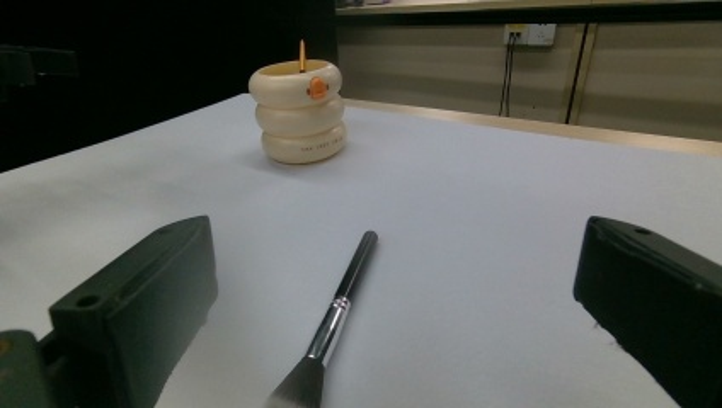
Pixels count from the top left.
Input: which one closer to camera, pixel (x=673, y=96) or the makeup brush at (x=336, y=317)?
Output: makeup brush at (x=336, y=317)
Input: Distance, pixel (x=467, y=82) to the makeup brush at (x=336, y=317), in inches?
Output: 59.0
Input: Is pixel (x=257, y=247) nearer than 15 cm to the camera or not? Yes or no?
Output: no
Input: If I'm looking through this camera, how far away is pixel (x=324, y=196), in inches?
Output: 14.0
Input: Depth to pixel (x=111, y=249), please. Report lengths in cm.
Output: 30.8
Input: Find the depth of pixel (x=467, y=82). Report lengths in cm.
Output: 152.6
